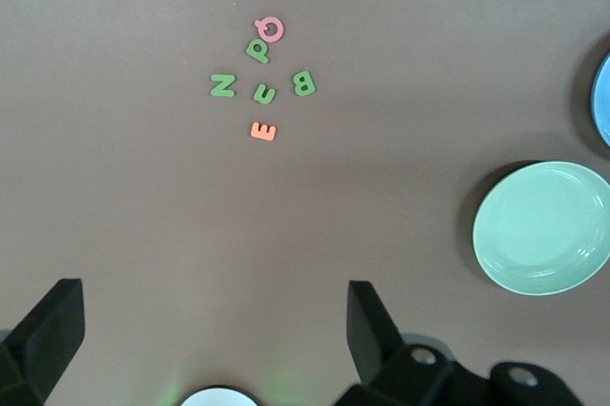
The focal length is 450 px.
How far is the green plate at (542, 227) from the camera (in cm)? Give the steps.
Real size ≈ 19.1 cm
Opposite edges: (541, 163), (541, 294)
Apparent size = 294 − 163 = 131 px
Depth = focal length × real size ÷ apparent size = 450 × 19.1 ÷ 131 = 65.6 cm
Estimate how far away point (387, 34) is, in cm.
59.4
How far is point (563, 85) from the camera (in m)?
0.600
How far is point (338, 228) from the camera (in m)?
0.651
